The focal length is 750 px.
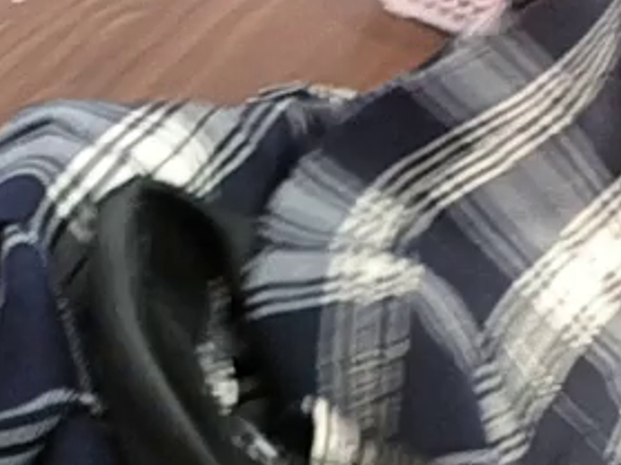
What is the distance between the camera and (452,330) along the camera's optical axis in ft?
0.709

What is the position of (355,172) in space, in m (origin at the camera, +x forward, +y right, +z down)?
(0.239, 0.014, -0.019)

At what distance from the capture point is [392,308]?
0.212 metres

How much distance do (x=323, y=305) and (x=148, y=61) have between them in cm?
26.2

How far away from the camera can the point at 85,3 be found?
0.450 meters

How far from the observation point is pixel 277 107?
0.270 metres

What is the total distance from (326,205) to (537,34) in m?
0.089

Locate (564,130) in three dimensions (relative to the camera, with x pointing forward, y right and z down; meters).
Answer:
(0.255, 0.090, -0.037)

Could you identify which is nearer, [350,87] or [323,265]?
[323,265]

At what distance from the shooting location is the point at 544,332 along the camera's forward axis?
10.98 inches

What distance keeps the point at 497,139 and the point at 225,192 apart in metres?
0.091

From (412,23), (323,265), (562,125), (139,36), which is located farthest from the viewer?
(412,23)

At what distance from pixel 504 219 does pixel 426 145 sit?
4.3 centimetres

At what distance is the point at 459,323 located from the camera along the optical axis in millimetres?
226

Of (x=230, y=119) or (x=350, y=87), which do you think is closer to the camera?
(x=230, y=119)

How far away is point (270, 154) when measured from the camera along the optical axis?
0.255 metres

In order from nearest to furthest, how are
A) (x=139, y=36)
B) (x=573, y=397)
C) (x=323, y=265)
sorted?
1. (x=323, y=265)
2. (x=573, y=397)
3. (x=139, y=36)

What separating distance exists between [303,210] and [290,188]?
0.010 metres

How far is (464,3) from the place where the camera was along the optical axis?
46.8cm

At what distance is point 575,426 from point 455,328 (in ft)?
0.323

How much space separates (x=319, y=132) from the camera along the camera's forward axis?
26.7cm

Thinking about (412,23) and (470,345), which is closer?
(470,345)

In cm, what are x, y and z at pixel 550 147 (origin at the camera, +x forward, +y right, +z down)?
(25.5, 8.5, -3.1)
